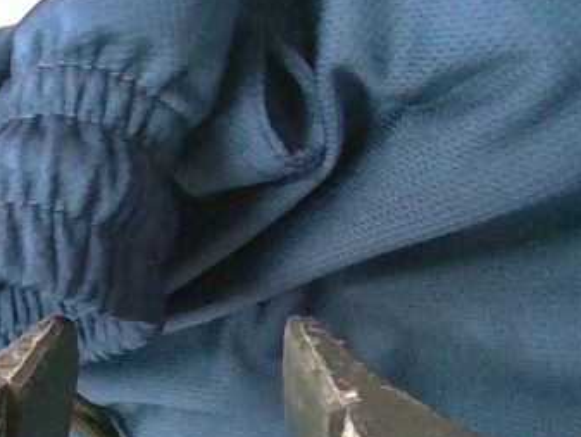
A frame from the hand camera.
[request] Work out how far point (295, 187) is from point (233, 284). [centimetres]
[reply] approx. 3.3 cm
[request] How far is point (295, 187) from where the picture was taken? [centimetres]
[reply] approx. 15.9 cm
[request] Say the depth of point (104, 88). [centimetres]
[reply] approx. 15.0 cm
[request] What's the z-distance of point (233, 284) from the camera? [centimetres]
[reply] approx. 17.9 cm
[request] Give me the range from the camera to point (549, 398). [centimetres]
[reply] approx. 16.8 cm
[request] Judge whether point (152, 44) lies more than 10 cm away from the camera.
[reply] yes
